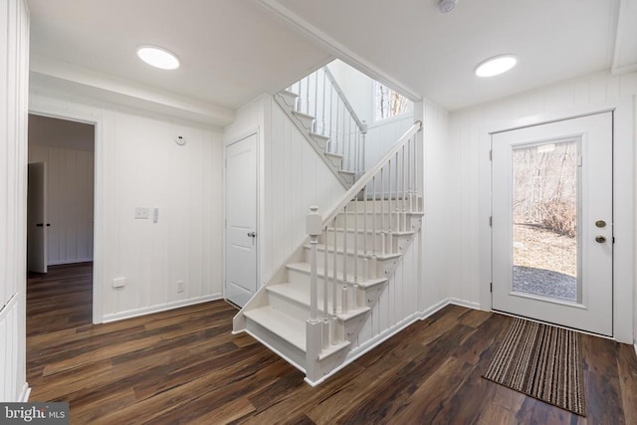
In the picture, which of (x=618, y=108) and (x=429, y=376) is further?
(x=618, y=108)

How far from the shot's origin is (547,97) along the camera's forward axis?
257 centimetres

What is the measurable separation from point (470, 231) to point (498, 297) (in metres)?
0.76

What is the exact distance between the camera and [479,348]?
7.13ft

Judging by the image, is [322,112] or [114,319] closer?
[114,319]

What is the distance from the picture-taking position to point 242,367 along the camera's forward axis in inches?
76.0

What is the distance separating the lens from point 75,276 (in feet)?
15.2

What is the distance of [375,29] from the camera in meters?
1.79

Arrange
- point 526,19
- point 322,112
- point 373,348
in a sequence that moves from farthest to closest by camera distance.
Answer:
point 322,112, point 373,348, point 526,19

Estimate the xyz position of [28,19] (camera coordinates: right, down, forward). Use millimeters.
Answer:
(-1777, -1183, 1606)

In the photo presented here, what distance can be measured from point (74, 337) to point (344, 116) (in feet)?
12.9

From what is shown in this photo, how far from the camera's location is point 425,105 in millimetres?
2855

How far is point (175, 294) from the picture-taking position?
3146 mm

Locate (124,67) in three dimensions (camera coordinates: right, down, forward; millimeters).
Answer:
(-1707, -1281, 2312)

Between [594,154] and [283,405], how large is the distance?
10.7ft

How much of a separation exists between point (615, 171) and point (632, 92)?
656mm

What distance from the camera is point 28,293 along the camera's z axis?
3.65 m

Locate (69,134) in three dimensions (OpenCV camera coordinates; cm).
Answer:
(-456, -142, 480)

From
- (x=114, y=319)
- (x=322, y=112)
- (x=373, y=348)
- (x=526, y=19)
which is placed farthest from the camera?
(x=322, y=112)

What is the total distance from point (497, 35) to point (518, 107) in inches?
49.6

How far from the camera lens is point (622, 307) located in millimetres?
2227

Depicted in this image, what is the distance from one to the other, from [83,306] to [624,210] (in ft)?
18.4

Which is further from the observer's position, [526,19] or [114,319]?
[114,319]
